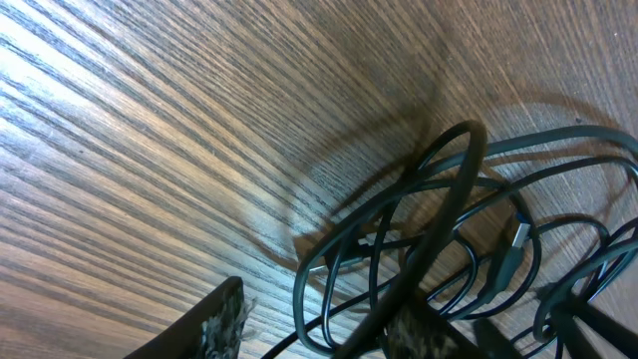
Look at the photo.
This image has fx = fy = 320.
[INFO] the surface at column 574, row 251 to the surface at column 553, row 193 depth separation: 1.3 inches.
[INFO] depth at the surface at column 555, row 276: 7.8 inches.
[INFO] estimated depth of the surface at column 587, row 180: 6.0 inches.
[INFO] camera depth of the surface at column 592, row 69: 4.6 inches.
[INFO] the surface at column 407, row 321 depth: 2.9 inches.
